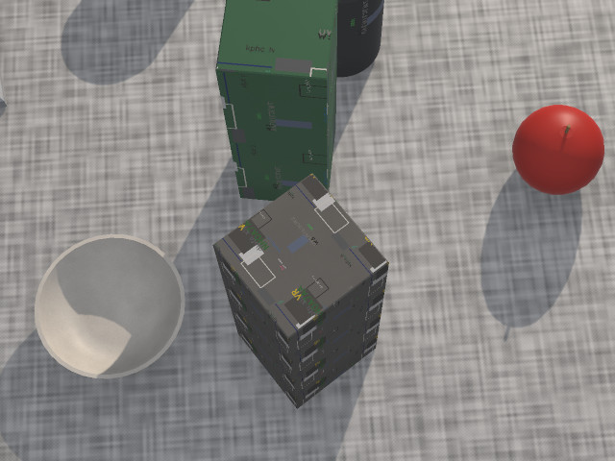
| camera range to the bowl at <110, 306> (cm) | 84.7 |
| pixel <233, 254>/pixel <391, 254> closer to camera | pixel <233, 254> |
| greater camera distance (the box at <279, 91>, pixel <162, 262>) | pixel <162, 262> |
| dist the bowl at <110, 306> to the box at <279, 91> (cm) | 24.1 |
